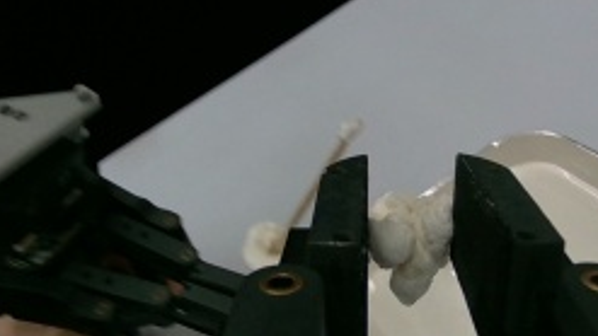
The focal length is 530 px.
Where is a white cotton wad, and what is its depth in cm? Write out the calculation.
Position in the image: (407, 218)
Opposite edges: (410, 197), (410, 303)
Apparent size = 303 - 197 = 106 px
Actual size ~ 2.1 cm
Depth = focal length * actual size / apparent size = 530 * 2.1 / 106 = 10.5 cm
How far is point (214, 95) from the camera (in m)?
0.550
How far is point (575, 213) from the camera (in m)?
0.261
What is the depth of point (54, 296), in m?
0.210
